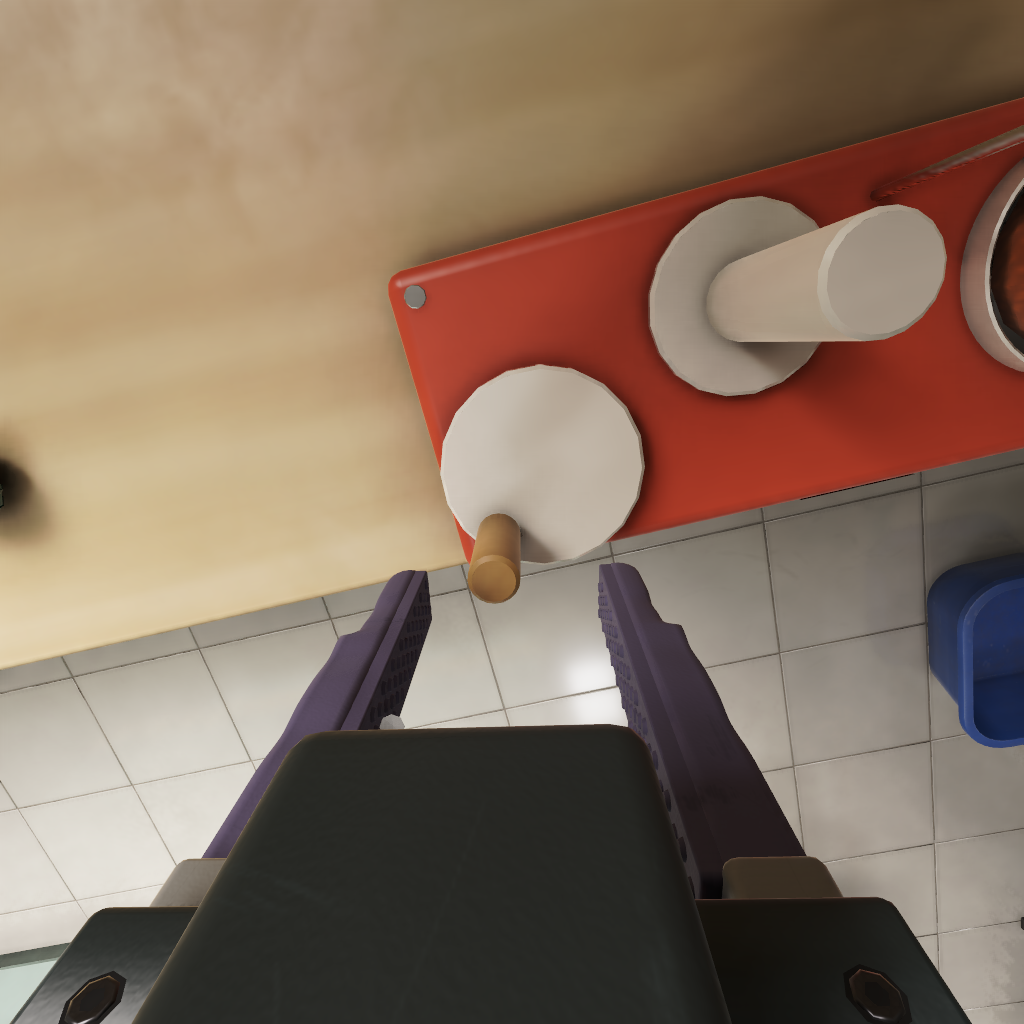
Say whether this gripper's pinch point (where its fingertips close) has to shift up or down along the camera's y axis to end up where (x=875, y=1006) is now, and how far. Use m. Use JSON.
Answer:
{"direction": "down", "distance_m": 0.016}

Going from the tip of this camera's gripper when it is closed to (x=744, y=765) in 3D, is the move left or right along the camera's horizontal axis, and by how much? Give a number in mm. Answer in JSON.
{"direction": "right", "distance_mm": 35}

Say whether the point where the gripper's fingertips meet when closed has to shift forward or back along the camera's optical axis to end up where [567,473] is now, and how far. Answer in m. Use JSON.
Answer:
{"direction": "forward", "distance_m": 0.058}

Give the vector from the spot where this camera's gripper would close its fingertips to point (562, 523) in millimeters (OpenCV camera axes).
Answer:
(21, -19, 65)

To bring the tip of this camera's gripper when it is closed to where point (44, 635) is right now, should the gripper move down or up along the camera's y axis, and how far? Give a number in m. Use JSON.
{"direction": "down", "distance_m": 0.043}

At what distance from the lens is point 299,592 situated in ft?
0.955

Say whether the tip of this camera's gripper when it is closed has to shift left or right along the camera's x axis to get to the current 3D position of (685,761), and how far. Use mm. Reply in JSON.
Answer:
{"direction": "right", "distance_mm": 27}

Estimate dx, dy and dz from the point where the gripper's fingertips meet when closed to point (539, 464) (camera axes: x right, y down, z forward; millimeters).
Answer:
(11, -44, 57)

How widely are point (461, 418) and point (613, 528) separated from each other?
78 millimetres

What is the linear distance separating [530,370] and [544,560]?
0.079 metres

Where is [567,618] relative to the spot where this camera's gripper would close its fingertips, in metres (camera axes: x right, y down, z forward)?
(0.116, 0.200, 0.992)

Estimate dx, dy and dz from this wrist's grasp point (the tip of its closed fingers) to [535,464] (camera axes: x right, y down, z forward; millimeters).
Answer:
(9, -44, 57)

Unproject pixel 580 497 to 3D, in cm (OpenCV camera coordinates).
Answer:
(2.8, -0.6, 22.8)

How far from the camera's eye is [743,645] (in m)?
1.172

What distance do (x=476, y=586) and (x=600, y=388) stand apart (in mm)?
92

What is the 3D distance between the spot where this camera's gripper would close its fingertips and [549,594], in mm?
991

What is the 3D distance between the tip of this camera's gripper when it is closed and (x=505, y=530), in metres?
0.047

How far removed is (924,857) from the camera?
1.334 metres

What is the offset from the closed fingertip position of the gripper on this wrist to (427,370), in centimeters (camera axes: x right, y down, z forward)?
(-3.5, -8.3, 6.1)

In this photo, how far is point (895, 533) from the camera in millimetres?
1094
